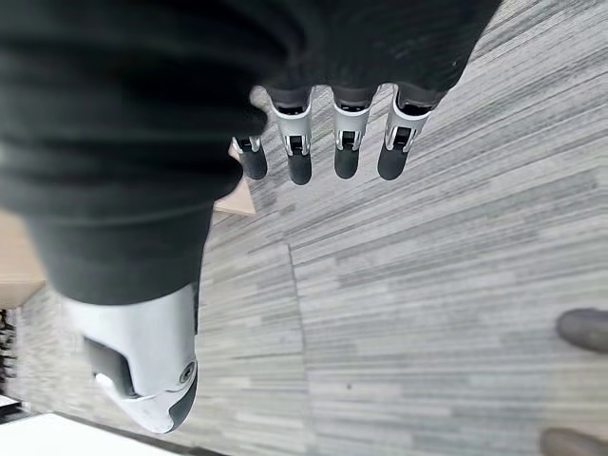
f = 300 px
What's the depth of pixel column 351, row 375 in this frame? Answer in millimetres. 727 mm.
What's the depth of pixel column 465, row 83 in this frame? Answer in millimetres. 586 mm.
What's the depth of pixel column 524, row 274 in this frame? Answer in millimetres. 522 mm.
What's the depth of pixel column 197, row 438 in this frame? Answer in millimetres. 1140 mm.
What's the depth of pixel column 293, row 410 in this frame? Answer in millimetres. 839 mm.
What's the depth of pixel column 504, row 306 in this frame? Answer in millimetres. 540 mm.
